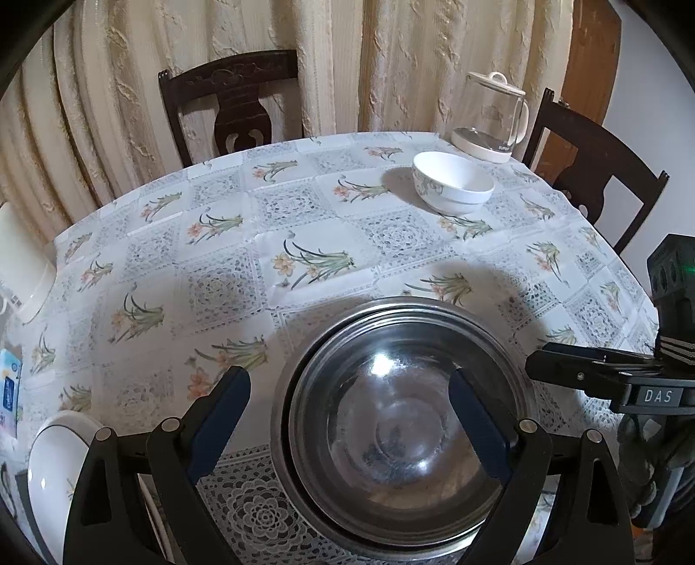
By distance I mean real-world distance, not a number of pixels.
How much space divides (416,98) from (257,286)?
82.4 cm

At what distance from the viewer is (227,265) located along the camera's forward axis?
25.8cm

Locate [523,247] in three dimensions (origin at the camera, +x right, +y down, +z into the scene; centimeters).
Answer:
(23.2, -6.2, 29.7)

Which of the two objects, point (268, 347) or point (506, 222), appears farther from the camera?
point (506, 222)

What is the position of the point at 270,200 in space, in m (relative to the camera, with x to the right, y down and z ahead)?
(-0.103, -0.125, 0.329)

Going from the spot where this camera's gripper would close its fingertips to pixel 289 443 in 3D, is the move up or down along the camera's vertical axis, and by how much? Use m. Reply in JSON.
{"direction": "down", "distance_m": 0.044}

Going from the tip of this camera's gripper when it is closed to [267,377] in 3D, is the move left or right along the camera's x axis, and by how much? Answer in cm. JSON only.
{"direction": "left", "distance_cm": 6.1}

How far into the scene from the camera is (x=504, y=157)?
0.450 m

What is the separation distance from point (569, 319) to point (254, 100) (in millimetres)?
787

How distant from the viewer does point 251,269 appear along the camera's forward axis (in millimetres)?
255

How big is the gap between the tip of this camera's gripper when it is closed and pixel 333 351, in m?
0.030

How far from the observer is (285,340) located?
210 millimetres

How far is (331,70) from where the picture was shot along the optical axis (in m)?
0.462

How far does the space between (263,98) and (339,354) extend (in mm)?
726

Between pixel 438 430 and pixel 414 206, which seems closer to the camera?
pixel 438 430

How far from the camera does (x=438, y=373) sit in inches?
7.16

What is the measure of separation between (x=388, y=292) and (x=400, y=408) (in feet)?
0.347

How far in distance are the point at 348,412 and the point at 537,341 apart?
194 millimetres

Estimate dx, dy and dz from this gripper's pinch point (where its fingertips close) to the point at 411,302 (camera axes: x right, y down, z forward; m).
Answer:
(0.042, -0.030, 0.045)

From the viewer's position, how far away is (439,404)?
180 millimetres

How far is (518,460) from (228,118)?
0.792 meters

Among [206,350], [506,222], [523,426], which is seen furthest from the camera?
[506,222]

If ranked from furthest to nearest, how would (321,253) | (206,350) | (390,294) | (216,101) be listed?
(216,101), (321,253), (390,294), (206,350)

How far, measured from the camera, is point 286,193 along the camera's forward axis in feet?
1.117

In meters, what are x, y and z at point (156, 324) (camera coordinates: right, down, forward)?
(-0.188, 0.030, 0.212)

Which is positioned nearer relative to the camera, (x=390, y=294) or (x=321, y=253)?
(x=390, y=294)

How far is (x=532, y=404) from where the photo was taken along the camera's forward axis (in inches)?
5.22
